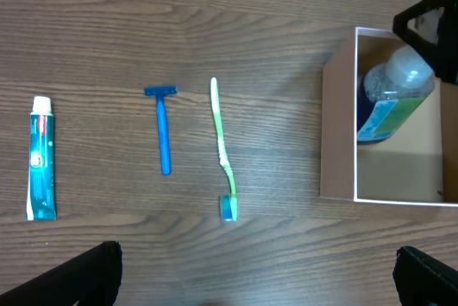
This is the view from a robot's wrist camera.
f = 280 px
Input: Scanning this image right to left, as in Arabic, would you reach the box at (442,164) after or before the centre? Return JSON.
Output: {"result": "before"}
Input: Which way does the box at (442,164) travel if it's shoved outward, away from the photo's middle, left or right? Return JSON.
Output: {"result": "right"}
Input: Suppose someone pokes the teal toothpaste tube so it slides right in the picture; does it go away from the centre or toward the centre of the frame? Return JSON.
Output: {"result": "toward the centre"}
